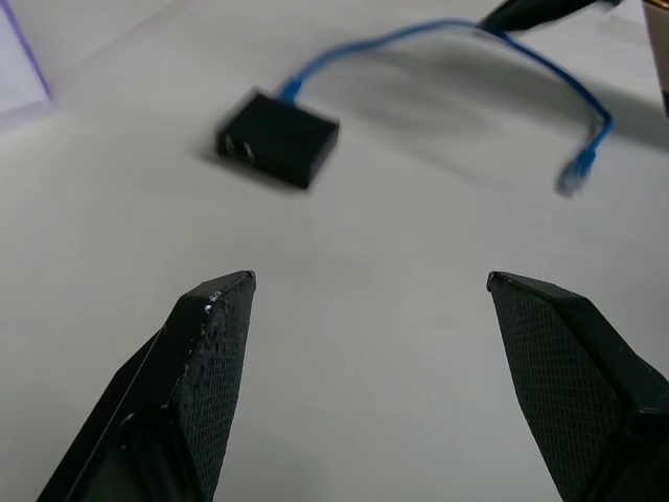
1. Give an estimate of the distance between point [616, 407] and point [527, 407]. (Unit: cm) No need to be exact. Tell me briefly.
The real-world distance between point [616, 407] and point [527, 407] is approximately 3 cm.
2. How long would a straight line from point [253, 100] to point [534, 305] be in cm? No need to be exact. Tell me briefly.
In the real scene, point [253, 100] and point [534, 305] are separated by 20 cm, point to point.
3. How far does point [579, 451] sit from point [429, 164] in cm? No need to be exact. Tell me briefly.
The estimated distance from point [579, 451] to point [429, 164] is 20 cm.
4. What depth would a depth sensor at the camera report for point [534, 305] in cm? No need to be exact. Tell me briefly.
Point [534, 305] appears at a camera distance of 8 cm.
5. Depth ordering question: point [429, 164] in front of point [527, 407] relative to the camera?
nope
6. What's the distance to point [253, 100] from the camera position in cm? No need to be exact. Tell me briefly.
Seen from the camera, point [253, 100] lies at a depth of 23 cm.
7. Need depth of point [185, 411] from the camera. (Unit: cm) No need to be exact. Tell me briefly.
Point [185, 411] is at a depth of 6 cm.
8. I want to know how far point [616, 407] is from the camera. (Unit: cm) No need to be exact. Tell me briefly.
Point [616, 407] appears at a camera distance of 6 cm.
